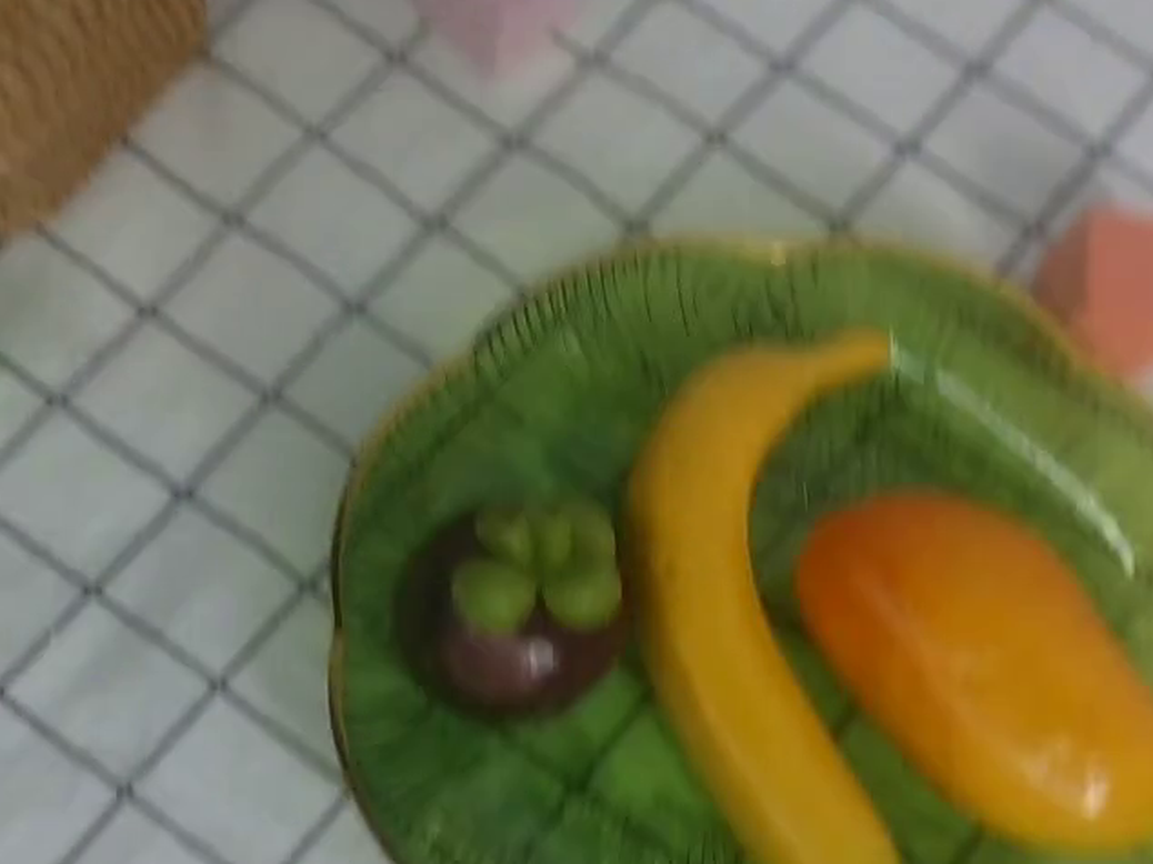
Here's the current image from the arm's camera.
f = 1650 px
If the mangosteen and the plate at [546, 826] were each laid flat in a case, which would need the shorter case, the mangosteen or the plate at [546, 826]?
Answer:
The mangosteen
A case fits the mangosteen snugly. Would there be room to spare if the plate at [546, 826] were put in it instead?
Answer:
No
